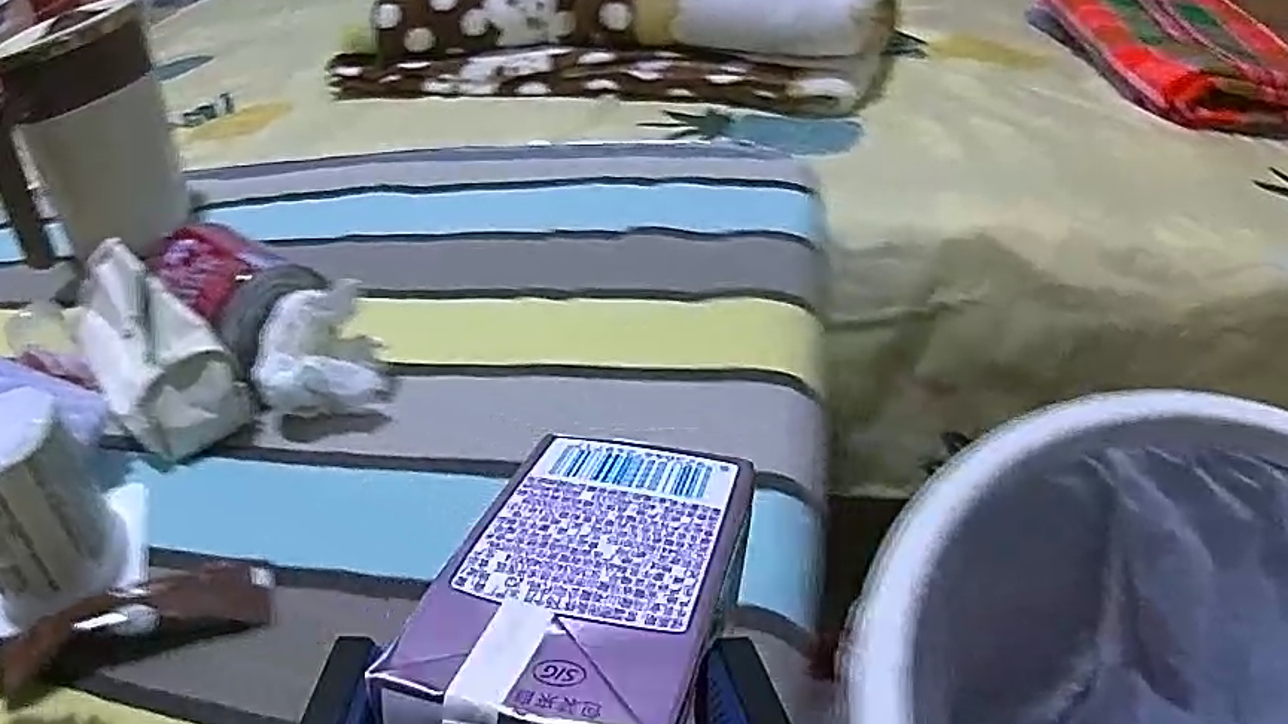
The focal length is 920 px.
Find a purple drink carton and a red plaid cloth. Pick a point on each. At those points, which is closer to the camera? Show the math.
Purple drink carton: at (571, 644), depth ≈ 10.9 cm
Red plaid cloth: at (1196, 63), depth ≈ 58.9 cm
Compare the depths: 10.9 < 58.9
Answer: purple drink carton
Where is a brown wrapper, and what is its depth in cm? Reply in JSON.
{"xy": [137, 629], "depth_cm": 24.0}
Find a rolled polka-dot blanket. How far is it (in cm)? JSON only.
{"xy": [615, 33], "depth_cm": 73.3}
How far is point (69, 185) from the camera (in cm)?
42.2
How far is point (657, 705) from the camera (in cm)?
10.0
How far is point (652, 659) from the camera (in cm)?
10.6
